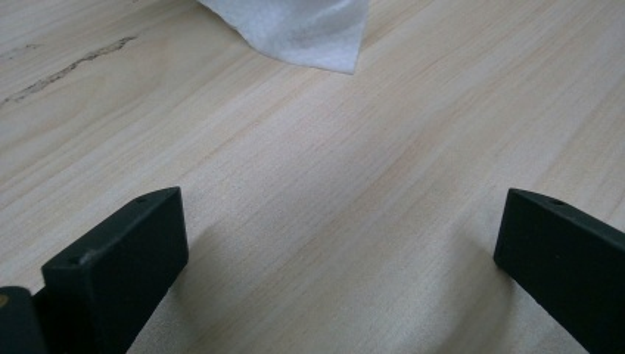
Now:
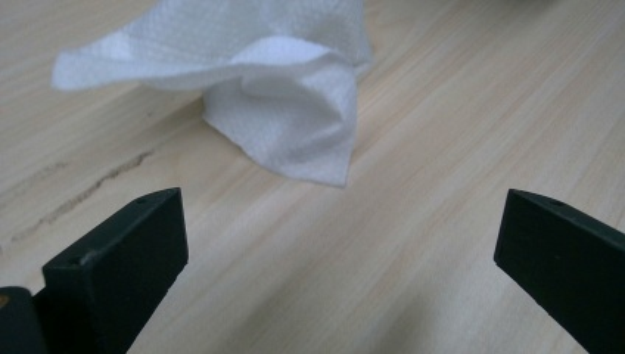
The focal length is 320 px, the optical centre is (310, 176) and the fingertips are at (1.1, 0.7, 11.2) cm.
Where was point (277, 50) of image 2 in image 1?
out of view
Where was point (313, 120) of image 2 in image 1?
out of view
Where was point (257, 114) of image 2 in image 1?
out of view
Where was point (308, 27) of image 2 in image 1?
out of view
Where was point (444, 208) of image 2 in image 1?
[467, 97]
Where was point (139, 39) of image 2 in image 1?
out of view
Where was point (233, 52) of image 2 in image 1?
out of view
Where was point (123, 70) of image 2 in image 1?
out of view
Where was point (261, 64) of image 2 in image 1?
out of view
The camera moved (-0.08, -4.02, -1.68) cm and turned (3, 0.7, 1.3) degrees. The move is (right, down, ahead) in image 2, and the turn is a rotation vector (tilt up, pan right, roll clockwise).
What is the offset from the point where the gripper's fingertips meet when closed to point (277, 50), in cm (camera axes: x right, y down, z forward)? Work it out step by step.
In image 1: out of view, so can't triangulate
Estimated depth ≈ 13.2 cm
Right of the camera = (x - centre x) × depth / focal length = (277 - 310) × 13.2 / 320 = -1.4 cm
Down from the camera = (y - centre y) × depth / focal length = (50 - 176) × 13.2 / 320 = -5.2 cm
From the fingertips = (right, down, depth) - fingertips = (-1.4, -5.2, 13.2) - (1.1, 0.7, 11.2) = (-2.5, -5.9, 2.0) cm
Is that point where the fingertips would close? no
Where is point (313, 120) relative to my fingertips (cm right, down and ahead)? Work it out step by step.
In image 1: out of view, so can't triangulate
Estimated depth ≈ 15.0 cm
Right of the camera = (x - centre x) × depth / focal length = (313 - 310) × 15.0 / 320 = 0.1 cm
Down from the camera = (y - centre y) × depth / focal length = (120 - 176) × 15.0 / 320 = -2.6 cm
From the fingertips = (right, down, depth) - fingertips = (0.1, -2.6, 15.0) - (1.1, 0.7, 11.2) = (-1.0, -3.3, 3.8) cm
Is that point where the fingertips would close? no
